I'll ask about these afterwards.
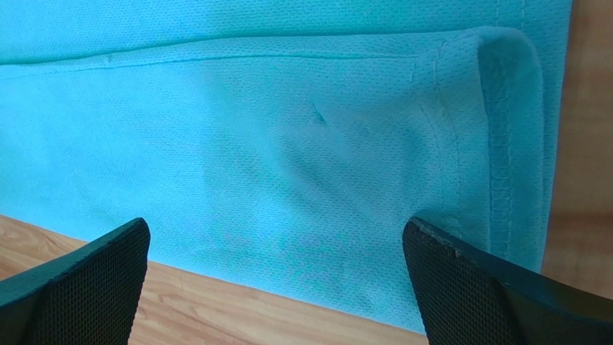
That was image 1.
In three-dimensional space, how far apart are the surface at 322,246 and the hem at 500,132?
Close to 3.1 inches.

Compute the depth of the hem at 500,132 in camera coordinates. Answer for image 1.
I'd say 4.9 inches.

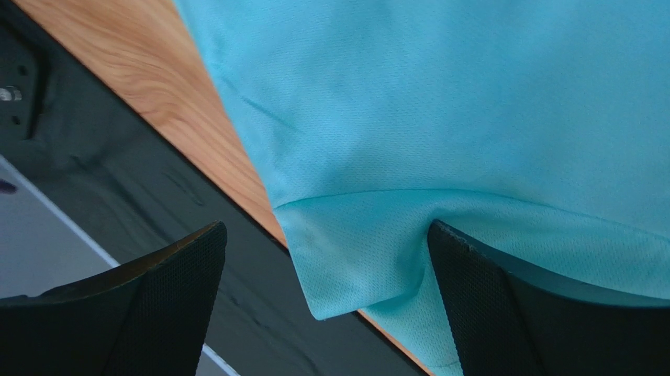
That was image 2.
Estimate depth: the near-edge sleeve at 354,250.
The camera is 6.2 inches from the near-edge sleeve at 354,250.

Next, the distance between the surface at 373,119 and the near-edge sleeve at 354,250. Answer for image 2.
Around 2.4 inches.

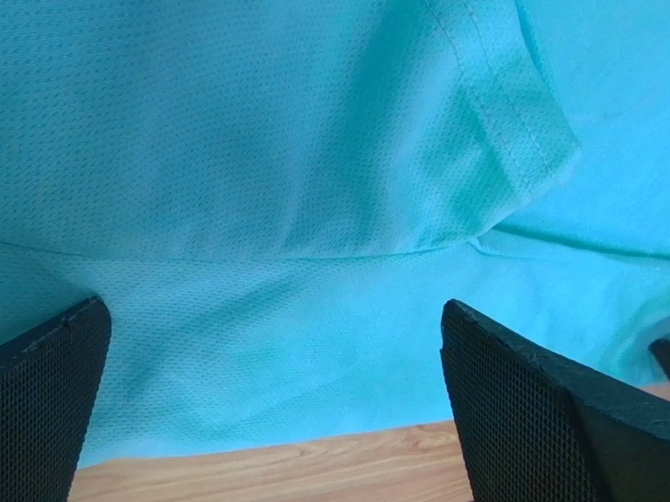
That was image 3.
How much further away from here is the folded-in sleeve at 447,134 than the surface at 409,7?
It's 1.1 inches farther away.

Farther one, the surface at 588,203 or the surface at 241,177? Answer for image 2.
The surface at 241,177 is deeper.

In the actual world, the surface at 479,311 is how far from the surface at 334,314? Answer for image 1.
Estimated: 3.9 inches.

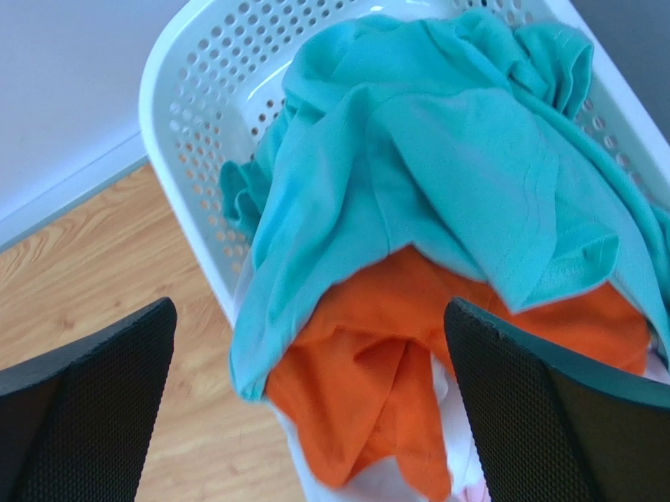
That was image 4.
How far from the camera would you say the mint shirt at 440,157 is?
8.4 inches.

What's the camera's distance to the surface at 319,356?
8.9 inches.

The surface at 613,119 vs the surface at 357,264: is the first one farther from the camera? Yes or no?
Yes.

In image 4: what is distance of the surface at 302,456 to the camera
I'd estimate 9.6 inches.

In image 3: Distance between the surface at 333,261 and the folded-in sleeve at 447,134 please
Estimated: 2.0 inches.

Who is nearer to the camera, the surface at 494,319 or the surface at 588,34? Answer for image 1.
Should be the surface at 494,319.

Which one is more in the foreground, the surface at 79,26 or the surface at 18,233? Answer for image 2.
That would be the surface at 79,26.

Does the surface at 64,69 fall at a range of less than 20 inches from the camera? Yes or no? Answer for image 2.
Yes.

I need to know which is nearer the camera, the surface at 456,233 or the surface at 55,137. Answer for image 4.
I'd say the surface at 456,233.

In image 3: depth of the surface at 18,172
About 4.4 inches from the camera.

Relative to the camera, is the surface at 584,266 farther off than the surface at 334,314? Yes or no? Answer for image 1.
No.

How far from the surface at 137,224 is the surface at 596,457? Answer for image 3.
My estimate is 4.0 inches.

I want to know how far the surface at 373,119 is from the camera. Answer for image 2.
Somewhere near 5.8 inches.

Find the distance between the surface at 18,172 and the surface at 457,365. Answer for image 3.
I'd say 4.1 inches.

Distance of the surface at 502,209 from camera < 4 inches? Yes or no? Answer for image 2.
No.

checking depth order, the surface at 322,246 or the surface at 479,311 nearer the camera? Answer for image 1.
The surface at 479,311 is closer to the camera.

